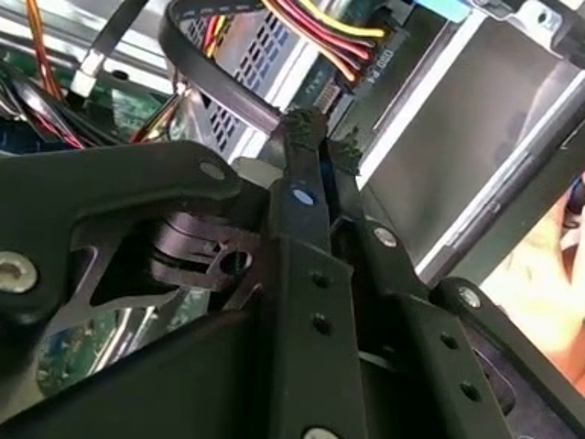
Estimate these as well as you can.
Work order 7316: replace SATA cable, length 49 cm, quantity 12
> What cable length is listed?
The listed cable length is 49 cm.
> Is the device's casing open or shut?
The casing is open, leaving the parts inside exposed.
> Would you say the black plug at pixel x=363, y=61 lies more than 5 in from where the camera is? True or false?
True.
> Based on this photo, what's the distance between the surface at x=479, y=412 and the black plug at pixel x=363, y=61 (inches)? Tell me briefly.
roughly 4.6 in
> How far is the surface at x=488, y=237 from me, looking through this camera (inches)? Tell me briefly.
Looks like 8.7 in.
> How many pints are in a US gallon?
There are 8 pints in a US gallon.
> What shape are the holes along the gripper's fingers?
Small and round.
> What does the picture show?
A black robotic gripper is reaching into the inside of an electronic device, with cables, metal parts and green circuit boards around it.
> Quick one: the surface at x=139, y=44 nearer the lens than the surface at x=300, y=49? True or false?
False.
